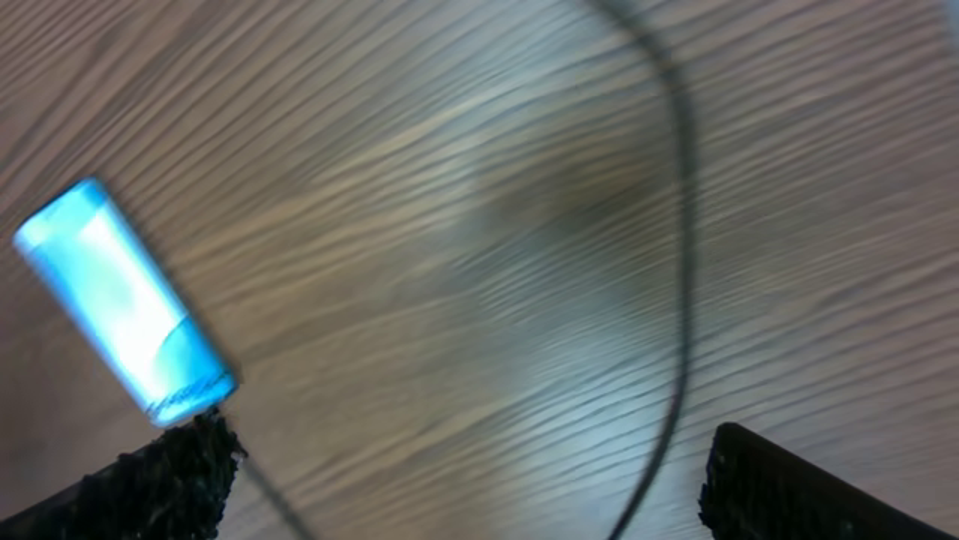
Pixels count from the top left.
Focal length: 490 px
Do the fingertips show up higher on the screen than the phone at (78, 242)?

no

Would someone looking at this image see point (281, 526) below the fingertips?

yes

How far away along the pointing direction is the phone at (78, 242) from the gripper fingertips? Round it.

21 centimetres

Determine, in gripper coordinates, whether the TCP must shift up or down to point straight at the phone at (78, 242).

down

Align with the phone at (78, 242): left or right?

left

